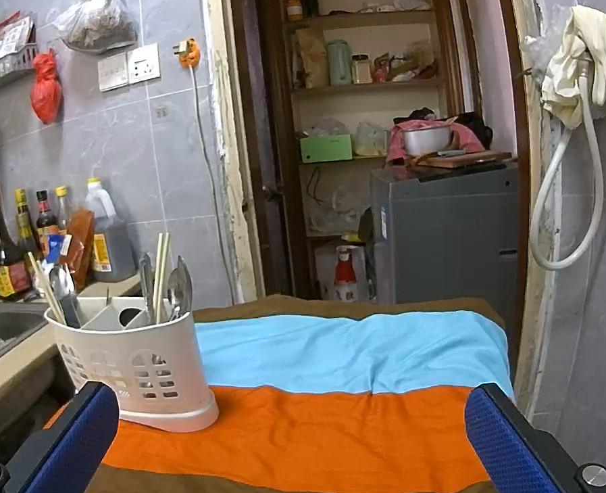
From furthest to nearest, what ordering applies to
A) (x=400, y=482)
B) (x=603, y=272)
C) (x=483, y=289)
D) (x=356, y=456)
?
(x=483, y=289) → (x=603, y=272) → (x=356, y=456) → (x=400, y=482)

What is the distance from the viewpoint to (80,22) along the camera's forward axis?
2.492ft

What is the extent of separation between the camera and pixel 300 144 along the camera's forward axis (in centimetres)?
204.9

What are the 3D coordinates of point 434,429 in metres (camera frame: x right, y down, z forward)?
(0.130, 0.176, 0.362)

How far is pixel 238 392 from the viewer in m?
0.452

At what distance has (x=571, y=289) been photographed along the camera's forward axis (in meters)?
0.846

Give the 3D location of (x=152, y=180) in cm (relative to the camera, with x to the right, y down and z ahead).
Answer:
(-35.8, -15.9, 94.0)

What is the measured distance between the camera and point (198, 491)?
299 millimetres

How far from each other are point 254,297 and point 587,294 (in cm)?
82.6

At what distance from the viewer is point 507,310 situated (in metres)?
1.286

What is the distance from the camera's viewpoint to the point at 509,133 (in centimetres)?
143.4

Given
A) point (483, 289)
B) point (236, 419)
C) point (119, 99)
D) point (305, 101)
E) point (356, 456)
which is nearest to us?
point (356, 456)

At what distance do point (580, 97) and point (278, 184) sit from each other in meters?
1.206

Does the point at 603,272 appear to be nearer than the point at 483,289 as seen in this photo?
Yes

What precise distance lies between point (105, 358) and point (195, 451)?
12.9 centimetres

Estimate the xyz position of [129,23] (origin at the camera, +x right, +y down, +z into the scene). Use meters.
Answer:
(-0.402, -0.532, 0.817)

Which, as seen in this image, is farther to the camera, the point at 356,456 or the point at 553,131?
the point at 553,131

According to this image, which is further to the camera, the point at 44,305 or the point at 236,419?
the point at 44,305

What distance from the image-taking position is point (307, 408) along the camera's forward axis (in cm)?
41.8

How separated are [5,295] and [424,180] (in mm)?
1206

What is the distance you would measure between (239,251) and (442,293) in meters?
0.694

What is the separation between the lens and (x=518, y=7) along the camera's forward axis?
2.441 ft

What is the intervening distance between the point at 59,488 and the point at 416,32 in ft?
7.688
